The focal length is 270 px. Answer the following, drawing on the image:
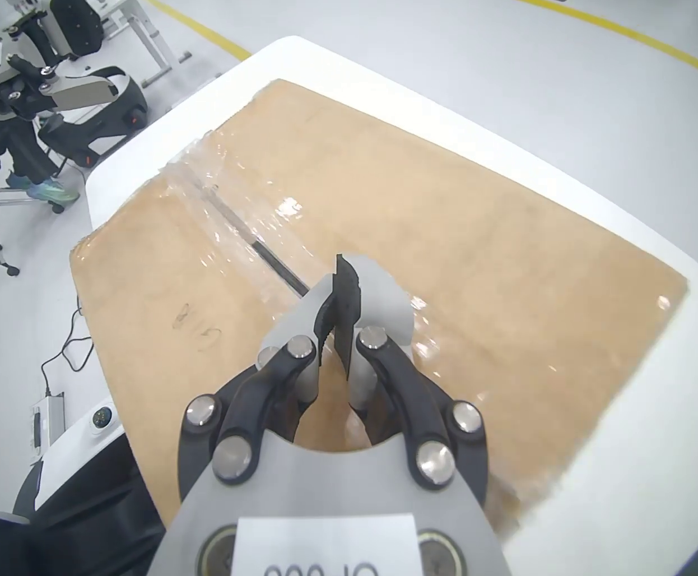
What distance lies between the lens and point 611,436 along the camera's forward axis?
0.714ft

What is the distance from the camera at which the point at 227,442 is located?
0.058 metres

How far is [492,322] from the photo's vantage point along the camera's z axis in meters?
0.120

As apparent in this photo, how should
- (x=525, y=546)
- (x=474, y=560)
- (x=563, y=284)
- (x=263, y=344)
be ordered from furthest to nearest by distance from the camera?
(x=525, y=546) > (x=563, y=284) > (x=263, y=344) > (x=474, y=560)

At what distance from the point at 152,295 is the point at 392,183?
169mm

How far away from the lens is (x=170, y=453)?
0.128m

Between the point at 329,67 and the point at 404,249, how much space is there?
54.3cm

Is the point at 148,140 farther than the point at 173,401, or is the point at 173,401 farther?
the point at 148,140

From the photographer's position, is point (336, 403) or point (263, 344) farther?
point (336, 403)

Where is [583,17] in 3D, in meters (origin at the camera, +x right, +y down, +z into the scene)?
(1.310, -1.494, 1.250)

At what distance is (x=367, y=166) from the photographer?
170 mm

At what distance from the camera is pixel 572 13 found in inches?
50.21

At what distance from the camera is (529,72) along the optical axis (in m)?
1.172

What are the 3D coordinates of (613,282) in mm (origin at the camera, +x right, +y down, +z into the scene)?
(117, -2, 114)

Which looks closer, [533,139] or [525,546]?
[525,546]

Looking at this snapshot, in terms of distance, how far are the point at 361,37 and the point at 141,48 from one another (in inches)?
81.82

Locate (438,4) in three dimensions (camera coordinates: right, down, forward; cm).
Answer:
(57.2, -180.3, 151.7)

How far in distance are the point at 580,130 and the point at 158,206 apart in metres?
1.479

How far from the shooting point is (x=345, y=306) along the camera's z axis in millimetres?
107

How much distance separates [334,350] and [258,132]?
186 mm

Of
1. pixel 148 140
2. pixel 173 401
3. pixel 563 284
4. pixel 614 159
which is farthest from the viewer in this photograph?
pixel 614 159

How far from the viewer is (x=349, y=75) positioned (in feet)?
1.533

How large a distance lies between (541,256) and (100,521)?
91.6cm
